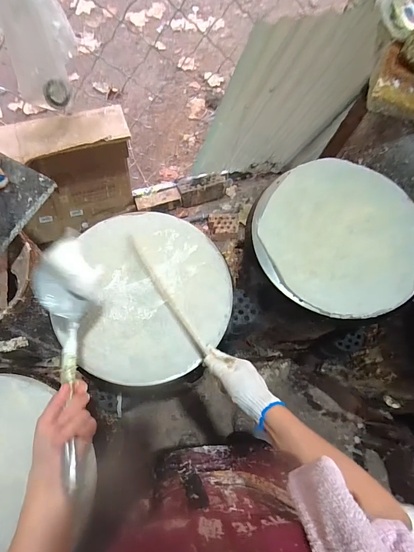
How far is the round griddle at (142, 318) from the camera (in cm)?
66.0
